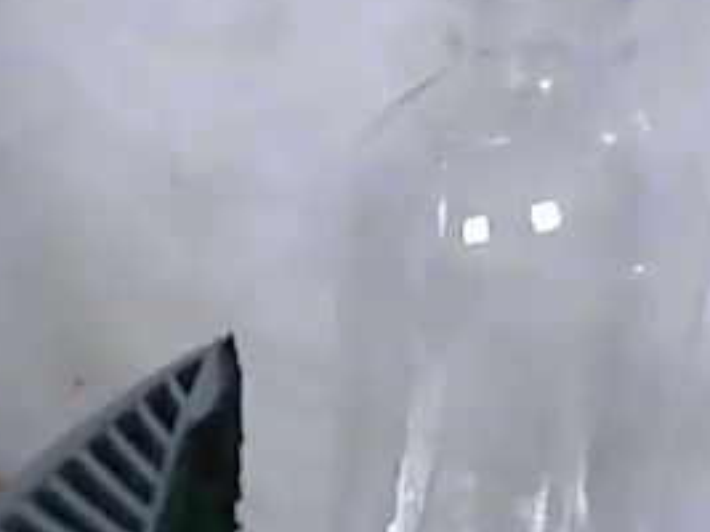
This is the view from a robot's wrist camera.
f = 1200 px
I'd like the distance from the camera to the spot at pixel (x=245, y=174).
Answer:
Around 16.4 cm.
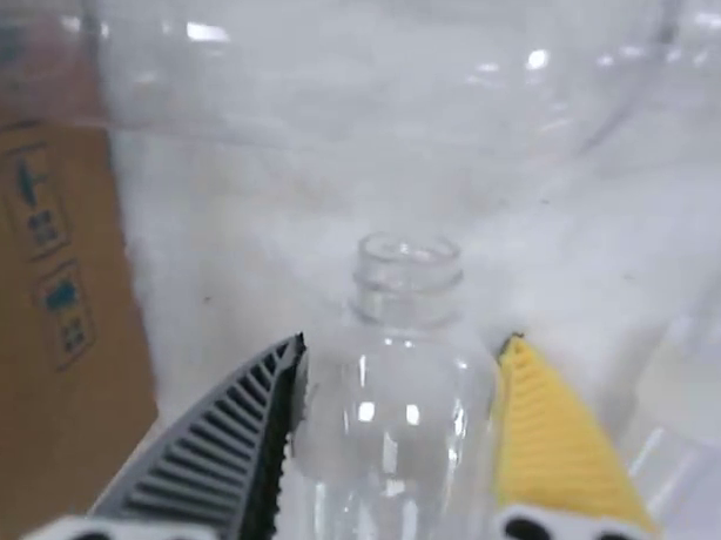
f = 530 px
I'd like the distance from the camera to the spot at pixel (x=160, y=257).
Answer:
Around 14.1 cm.
